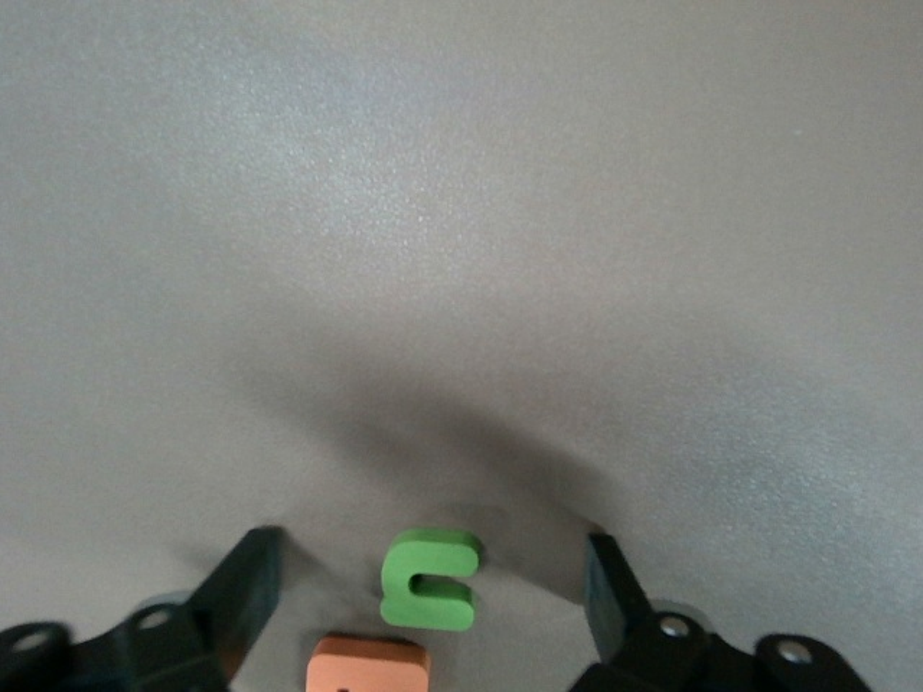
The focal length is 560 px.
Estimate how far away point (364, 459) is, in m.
0.145
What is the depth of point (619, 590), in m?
0.121
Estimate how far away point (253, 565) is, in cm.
13.7
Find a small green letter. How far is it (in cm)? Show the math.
Pixel: (421, 554)
Opposite edges: (425, 627), (434, 529)
Size in pixels = √((434 - 425)² + (627 - 529)²) = 98 px
Actual size ≈ 2.5 cm
Distance = focal length · actual size / size in pixels = 560 · 2.5 / 98 = 14.3 cm
